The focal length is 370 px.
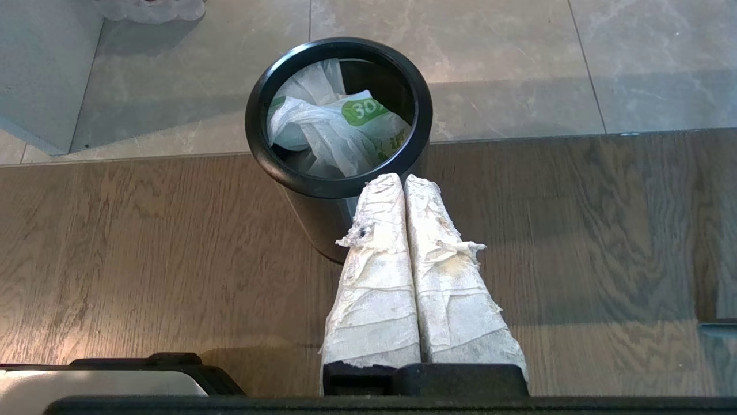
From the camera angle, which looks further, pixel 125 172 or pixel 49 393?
pixel 125 172

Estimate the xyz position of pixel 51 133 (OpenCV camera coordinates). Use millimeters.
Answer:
(-654, -160, 763)

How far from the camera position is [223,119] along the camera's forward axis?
0.81 m

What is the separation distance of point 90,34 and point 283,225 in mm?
674

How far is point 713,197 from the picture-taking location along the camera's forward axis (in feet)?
2.35

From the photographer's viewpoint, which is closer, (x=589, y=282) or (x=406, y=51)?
(x=589, y=282)

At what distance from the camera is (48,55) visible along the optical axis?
29.83 inches

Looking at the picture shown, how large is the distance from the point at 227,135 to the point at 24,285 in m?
0.48

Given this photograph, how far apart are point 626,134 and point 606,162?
85 mm

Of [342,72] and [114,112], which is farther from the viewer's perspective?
[114,112]

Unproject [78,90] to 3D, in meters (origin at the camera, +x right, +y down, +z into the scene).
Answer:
(-0.654, -0.271, 0.833)

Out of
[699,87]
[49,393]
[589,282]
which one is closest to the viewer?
[49,393]

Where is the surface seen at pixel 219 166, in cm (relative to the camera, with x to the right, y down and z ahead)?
(-31.2, -9.3, 77.8)

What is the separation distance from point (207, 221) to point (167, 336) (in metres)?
0.22

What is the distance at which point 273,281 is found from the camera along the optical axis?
696 mm

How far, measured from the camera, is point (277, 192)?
752 millimetres

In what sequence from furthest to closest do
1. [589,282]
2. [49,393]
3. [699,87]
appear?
[699,87] > [589,282] > [49,393]

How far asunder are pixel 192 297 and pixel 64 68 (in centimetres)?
58.0

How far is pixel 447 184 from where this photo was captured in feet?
2.44

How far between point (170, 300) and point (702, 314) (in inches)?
37.96

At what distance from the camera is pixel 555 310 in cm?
66.1

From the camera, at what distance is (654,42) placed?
0.84 metres

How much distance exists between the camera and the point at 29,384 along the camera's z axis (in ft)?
1.38
